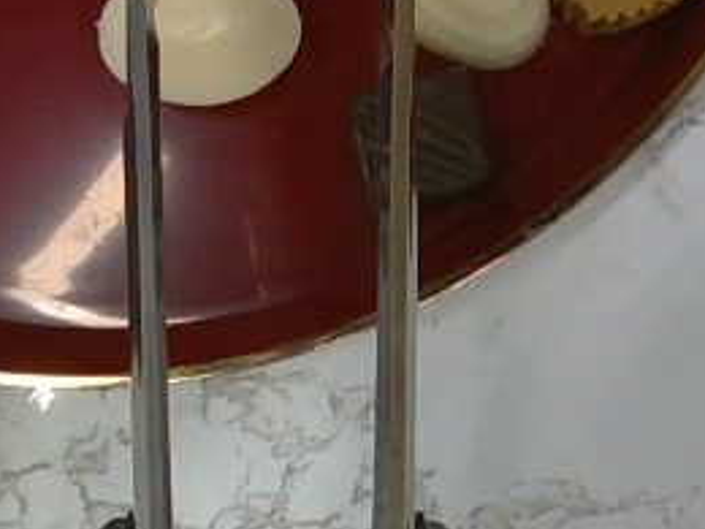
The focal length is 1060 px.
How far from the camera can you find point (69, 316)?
0.225m

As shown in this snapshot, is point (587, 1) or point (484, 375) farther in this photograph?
point (484, 375)

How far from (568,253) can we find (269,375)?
0.069 metres

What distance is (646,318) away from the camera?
0.750 ft

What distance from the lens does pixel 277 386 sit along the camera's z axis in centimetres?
23.1

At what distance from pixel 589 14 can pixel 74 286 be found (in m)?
0.117

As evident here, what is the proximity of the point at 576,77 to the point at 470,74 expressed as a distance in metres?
0.021

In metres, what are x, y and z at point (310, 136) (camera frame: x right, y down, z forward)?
(-0.009, -0.026, 0.226)

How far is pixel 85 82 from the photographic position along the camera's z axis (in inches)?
8.97

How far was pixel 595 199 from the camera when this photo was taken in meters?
0.230

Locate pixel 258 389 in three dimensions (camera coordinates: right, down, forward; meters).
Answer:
(-0.021, 0.027, 0.231)

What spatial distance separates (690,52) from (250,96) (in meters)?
0.086

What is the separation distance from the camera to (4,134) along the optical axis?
0.747ft

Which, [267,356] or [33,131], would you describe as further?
[33,131]

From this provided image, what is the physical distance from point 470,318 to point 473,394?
16mm

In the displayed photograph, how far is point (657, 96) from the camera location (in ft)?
0.678

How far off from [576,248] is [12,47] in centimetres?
12.7

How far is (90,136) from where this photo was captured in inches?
8.96

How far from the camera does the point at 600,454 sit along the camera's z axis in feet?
0.749

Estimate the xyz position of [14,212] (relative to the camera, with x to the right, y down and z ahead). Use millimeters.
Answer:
(-73, -11, 227)

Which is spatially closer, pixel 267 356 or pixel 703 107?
pixel 267 356
